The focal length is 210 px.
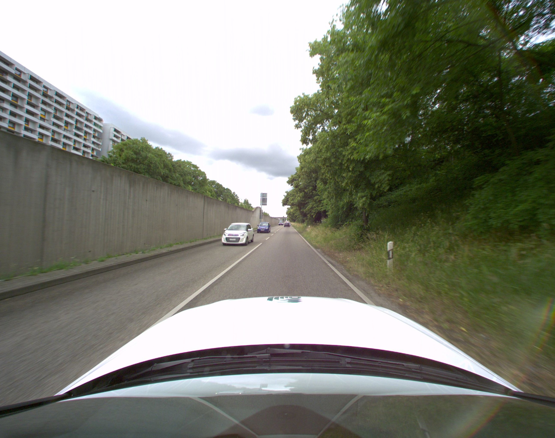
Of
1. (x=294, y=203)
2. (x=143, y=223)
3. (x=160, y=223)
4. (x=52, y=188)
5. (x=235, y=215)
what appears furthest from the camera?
(x=294, y=203)

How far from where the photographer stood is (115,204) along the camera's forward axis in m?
7.68

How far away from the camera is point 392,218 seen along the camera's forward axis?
1163 centimetres

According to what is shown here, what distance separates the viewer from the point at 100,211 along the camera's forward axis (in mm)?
7086

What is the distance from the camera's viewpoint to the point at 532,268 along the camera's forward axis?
9.44ft

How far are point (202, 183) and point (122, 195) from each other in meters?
72.3

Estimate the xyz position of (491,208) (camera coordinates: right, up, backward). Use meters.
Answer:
(4.87, 0.21, -4.82)

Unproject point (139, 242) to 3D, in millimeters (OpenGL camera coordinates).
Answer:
(-6180, -1059, -9022)

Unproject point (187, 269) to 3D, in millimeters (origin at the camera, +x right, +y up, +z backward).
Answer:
(-2969, -1602, -6541)

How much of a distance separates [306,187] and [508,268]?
25.6 metres

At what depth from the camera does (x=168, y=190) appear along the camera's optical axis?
36.4 feet

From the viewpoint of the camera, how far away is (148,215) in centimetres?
956

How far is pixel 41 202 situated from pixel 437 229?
12.0m

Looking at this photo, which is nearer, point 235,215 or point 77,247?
point 77,247

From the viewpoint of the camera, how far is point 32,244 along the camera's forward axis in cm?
523

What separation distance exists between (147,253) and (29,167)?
175 inches

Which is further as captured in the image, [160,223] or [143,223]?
[160,223]

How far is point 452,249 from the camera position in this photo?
5.75 metres

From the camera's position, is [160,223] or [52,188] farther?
[160,223]

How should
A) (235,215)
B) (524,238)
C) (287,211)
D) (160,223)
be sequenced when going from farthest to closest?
(287,211)
(235,215)
(160,223)
(524,238)

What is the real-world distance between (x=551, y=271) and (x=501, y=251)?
1430 millimetres

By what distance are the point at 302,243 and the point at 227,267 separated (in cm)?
913

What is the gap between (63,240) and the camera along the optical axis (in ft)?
19.5
